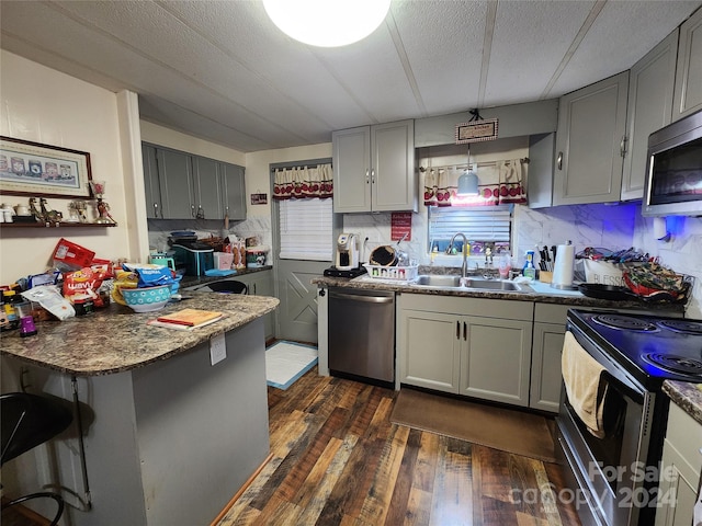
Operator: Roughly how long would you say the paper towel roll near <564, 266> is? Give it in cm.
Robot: 25.9 cm
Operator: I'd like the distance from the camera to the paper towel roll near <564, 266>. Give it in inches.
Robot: 82.7 in
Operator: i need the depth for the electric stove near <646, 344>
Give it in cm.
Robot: 131.5 cm
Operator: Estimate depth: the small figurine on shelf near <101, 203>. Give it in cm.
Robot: 191.0 cm
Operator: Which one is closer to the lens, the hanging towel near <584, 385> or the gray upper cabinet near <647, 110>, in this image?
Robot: The hanging towel
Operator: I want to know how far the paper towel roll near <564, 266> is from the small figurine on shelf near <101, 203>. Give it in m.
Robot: 2.661 m
